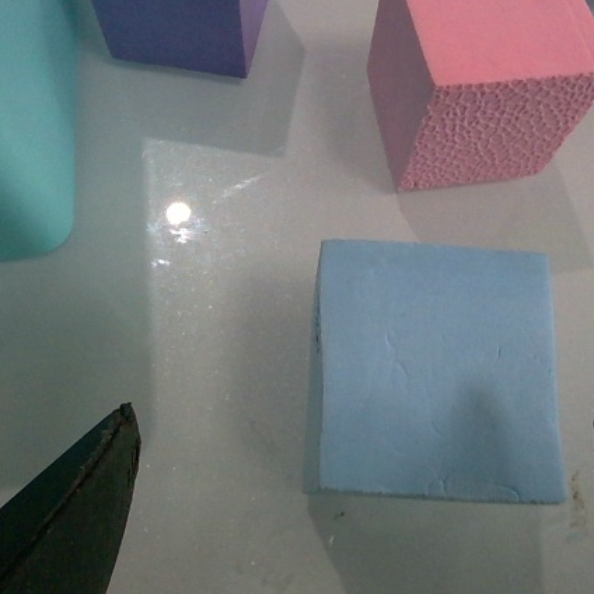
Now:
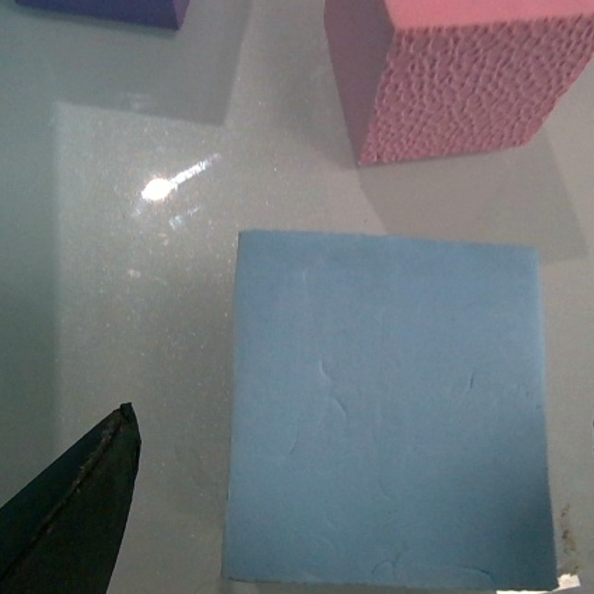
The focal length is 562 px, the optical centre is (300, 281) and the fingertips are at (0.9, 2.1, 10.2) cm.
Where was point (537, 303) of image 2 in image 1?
[547, 295]
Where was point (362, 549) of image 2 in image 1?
[420, 470]
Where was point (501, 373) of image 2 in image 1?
[522, 346]
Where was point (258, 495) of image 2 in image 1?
[344, 429]
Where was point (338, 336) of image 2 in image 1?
[399, 318]
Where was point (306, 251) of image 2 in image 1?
[373, 255]
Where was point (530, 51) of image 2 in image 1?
[541, 100]
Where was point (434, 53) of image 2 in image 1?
[465, 103]
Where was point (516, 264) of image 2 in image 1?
[532, 265]
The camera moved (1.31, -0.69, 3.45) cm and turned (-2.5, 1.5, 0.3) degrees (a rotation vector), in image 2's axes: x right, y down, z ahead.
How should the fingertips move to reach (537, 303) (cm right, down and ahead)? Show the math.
Same point in image 1: (547, 295)
Lens distortion: small
Corrected for the turn = (547, 295) rotated by (2.5, -1.5, -0.3) degrees = (530, 269)
Parallax in y = 269 - 303 = -34 px
Pixels from centre = 269 - 281 = -12 px
Depth = (focal length * move down - pixels from centre * move ahead) / parallax = (562 * (-0.69) - (-12) * 3.45) / (-34) = (-387.78 - (-41.4)) / (-34) = -346.38 / (-34) = 10.2 cm
Right of the camera = (x - centre x) * depth / focal length = (537 - 300) * 10.2 / 562 = 4.3 cm
Down from the camera = (y - centre y) * depth / focal length = (303 - 281) * 10.2 / 562 = 0.4 cm
Offset = (right, down, depth) - fingertips = (4.3, 0.4, 10.2) - (0.9, 2.1, 10.2) = (3.4, -1.7, 0.0) cm
Would the fingertips close on that exact spot? maybe
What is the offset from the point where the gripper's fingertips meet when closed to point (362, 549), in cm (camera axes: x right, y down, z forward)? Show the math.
Same point in image 1: (420, 470)
Lens distortion: small
Corrected for the turn = (420, 470) rotated by (2.5, -1.5, -0.3) degrees = (404, 442)
Parallax in y = 442 - 549 = -107 px
Pixels from centre = 442 - 281 = 161 px
Depth = (focal length * move down - pixels from centre * move ahead) / parallax = (562 * (-0.69) - 161 * 3.45) / (-107) = (-387.78 - 555.45) / (-107) = -943.23 / (-107) = 8.8 cm
Right of the camera = (x - centre x) * depth / focal length = (362 - 300) * 8.8 / 562 = 1.0 cm
Down from the camera = (y - centre y) * depth / focal length = (549 - 281) * 8.8 / 562 = 4.2 cm
Offset = (right, down, depth) - fingertips = (1.0, 4.2, 8.8) - (0.9, 2.1, 10.2) = (0.1, 2.1, -1.4) cm
Would the fingertips close on that exact spot? maybe
